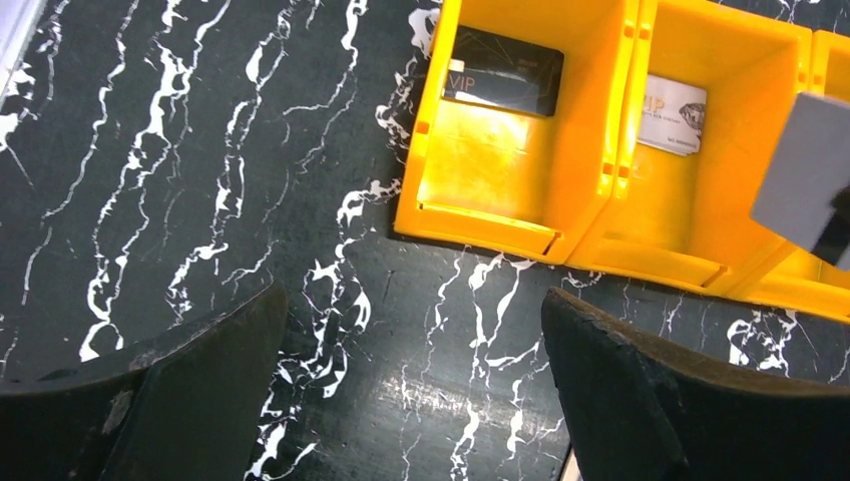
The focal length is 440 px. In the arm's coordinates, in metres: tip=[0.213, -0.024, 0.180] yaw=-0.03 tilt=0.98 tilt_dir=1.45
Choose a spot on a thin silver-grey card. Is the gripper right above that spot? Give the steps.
Thin silver-grey card: pixel (807, 175)
Where the gripper would land: (385, 290)
Gap right in the image ~ 0.200 m
Gap up in the image ~ 0.057 m
Image right, in the arm's axes = (cos(yaw), sin(yaw)) = (cos(-0.03), sin(-0.03)) = (1.000, -0.030)
Image up, in the arm's axes = (-sin(yaw), cos(yaw)) = (0.030, 1.000)
Move = gap right * image right + gap up * image up = 0.200 * (1.000, -0.030) + 0.057 * (0.030, 1.000) = (0.202, 0.051) m
Target = tip + move = (0.213, -0.024) + (0.202, 0.051) = (0.415, 0.027) m
Distance to move = sqrt(0.202**2 + 0.051**2) = 0.208 m
Lined up (within 0.02 m)? 0.208 >= 0.02, so no
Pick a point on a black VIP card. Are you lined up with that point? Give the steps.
Black VIP card: pixel (502, 70)
Where the gripper would land: (385, 290)
Gap right in the image ~ 0.088 m
Gap up in the image ~ 0.168 m
Image right, in the arm's axes = (cos(yaw), sin(yaw)) = (cos(-0.03), sin(-0.03)) = (1.000, -0.030)
Image up, in the arm's axes = (-sin(yaw), cos(yaw)) = (0.030, 1.000)
Move = gap right * image right + gap up * image up = 0.088 * (1.000, -0.030) + 0.168 * (0.030, 1.000) = (0.093, 0.165) m
Target = tip + move = (0.213, -0.024) + (0.093, 0.165) = (0.306, 0.141) m
Distance to move = sqrt(0.093**2 + 0.165**2) = 0.189 m
Lined up (within 0.02 m)? 0.189 >= 0.02, so no
